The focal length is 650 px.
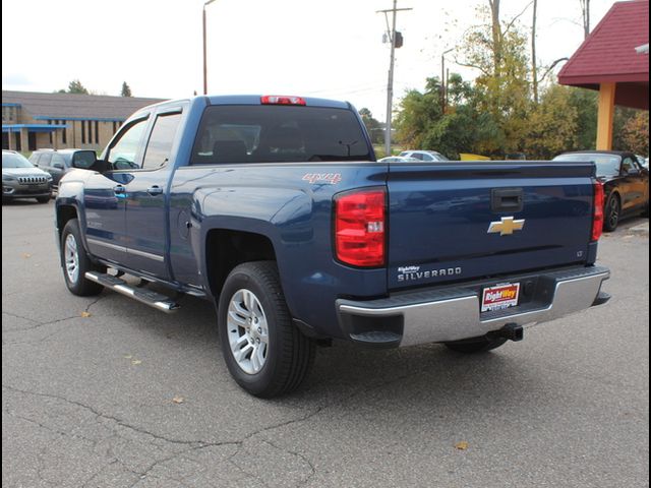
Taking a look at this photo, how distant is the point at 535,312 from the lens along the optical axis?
3957 millimetres

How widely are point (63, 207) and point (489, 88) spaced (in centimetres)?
3092

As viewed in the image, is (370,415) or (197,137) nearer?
(370,415)

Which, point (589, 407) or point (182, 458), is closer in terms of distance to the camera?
point (182, 458)

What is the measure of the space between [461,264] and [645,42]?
1569cm

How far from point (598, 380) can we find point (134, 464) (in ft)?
10.4

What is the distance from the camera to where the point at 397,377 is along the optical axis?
4621 millimetres

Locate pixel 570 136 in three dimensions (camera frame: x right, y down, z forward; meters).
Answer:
(14.08, -6.18, 37.22)

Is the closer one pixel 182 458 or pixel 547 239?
pixel 182 458

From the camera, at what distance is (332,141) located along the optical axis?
19.2 ft

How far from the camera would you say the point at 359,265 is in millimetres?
3428

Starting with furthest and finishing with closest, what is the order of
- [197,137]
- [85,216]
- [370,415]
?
[85,216]
[197,137]
[370,415]

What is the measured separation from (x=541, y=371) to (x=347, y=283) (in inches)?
82.9

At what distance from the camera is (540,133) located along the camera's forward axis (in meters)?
35.8

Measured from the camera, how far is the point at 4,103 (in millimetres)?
57531

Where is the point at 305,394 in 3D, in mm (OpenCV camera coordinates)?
(-132, 1003, 4297)

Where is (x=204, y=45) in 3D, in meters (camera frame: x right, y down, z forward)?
(-5.36, -8.84, 28.77)

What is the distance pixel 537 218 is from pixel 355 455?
6.05ft

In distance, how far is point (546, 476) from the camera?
3.24m

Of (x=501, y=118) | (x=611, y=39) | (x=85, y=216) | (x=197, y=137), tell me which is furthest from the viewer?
(x=501, y=118)

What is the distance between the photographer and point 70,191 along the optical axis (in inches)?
278

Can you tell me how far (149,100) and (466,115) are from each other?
43089mm

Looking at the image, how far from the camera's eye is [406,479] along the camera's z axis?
10.5 ft
